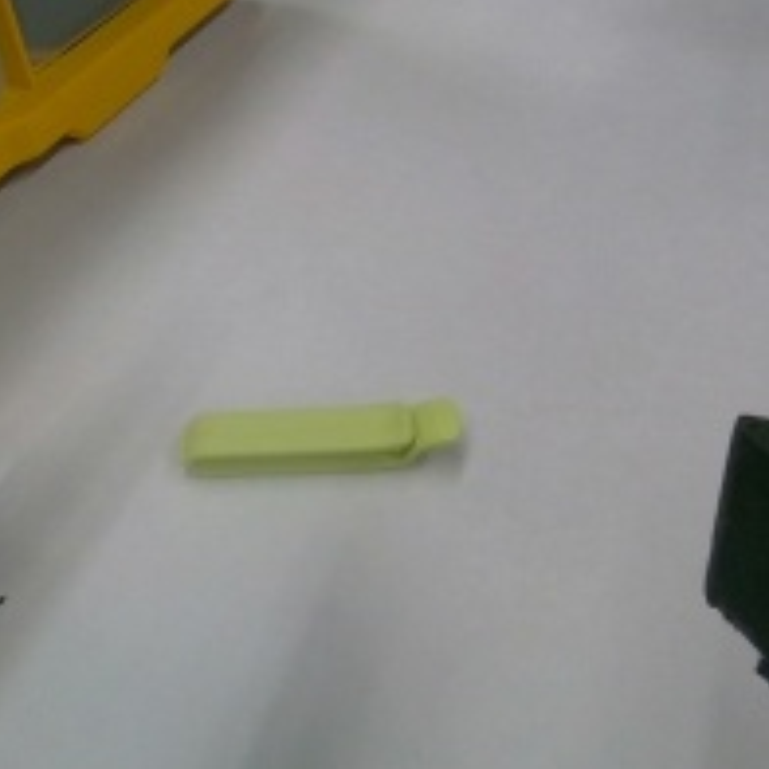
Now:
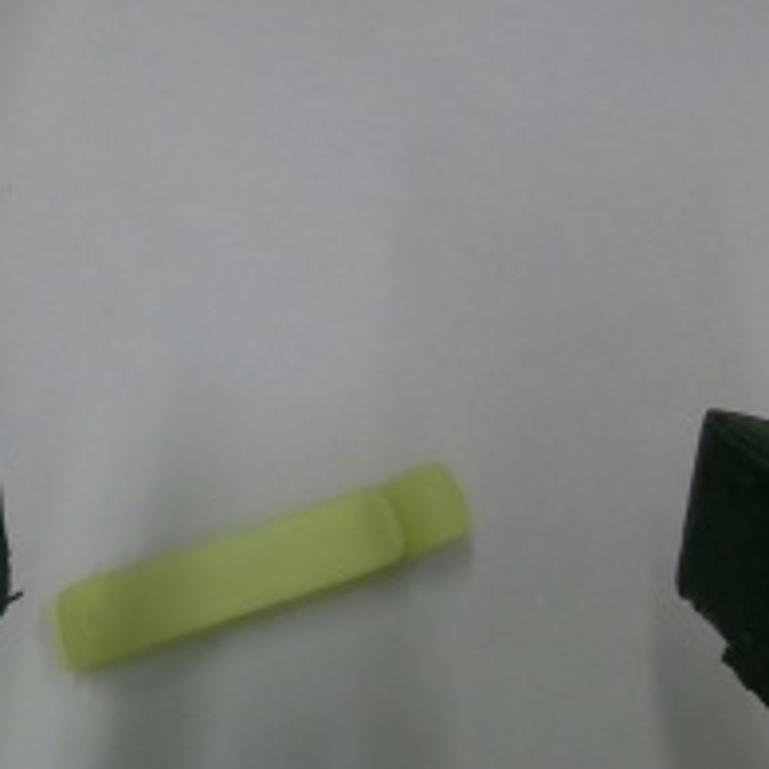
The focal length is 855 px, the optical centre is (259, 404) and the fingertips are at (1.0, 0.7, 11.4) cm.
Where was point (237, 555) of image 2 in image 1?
[305, 420]
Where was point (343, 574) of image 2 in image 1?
[365, 445]
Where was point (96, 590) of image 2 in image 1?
[214, 421]
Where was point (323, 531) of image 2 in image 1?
[362, 419]
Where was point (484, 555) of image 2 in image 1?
[471, 471]
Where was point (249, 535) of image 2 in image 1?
[316, 410]
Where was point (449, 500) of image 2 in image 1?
[449, 419]
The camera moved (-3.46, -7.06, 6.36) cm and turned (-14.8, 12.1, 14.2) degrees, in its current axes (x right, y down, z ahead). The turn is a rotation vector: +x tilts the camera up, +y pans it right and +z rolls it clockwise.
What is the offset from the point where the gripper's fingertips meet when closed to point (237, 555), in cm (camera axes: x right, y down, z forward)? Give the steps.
In image 1: (305, 420)
Lens distortion: small
With the camera's turn undone = (305, 420) rotated by (14.8, -12.1, -14.2) degrees = (97, 206)
Disparity in y = 206 − 555 = -349 px
Pixels from centre = 206 − 404 = -198 px
Depth = (focal length × move down − pixels from centre × move ahead) ÷ disparity = (855 × (-7.06) − (-198) × 6.36) ÷ (-349) = (-6036.3 − (-1259.28)) ÷ (-349) = -4777.02 ÷ (-349) = 13.7 cm
Right of the camera = (x − centre x) × depth ÷ focal length = (237 − 259) × 13.7 ÷ 855 = -0.4 cm
Down from the camera = (y − centre y) × depth ÷ focal length = (555 − 404) × 13.7 ÷ 855 = 2.4 cm
Offset = (right, down, depth) − fingertips = (-0.4, 2.4, 13.7) − (1.0, 0.7, 11.4) = (-1.4, 1.7, 2.3) cm
Between the fingers? no
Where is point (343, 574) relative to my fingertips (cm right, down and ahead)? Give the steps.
In image 1: (365, 445)
Lens distortion: small
With the camera's turn undone = (365, 445) rotated by (14.8, -12.1, -14.2) degrees = (164, 218)
Disparity in y = 218 − 574 = -356 px
Pixels from centre = 218 − 404 = -186 px
Depth = (focal length × move down − pixels from centre × move ahead) ÷ disparity = (855 × (-7.06) − (-186) × 6.36) ÷ (-356) = (-6036.3 − (-1182.96)) ÷ (-356) = -4853.34 ÷ (-356) = 13.6 cm
Right of the camera = (x − centre x) × depth ÷ focal length = (343 − 259) × 13.6 ÷ 855 = 1.3 cm
Down from the camera = (y − centre y) × depth ÷ focal length = (574 − 404) × 13.6 ÷ 855 = 2.7 cm
Offset = (right, down, depth) − fingertips = (1.3, 2.7, 13.6) − (1.0, 0.7, 11.4) = (0.3, 2.0, 2.2) cm
Between the fingers? no
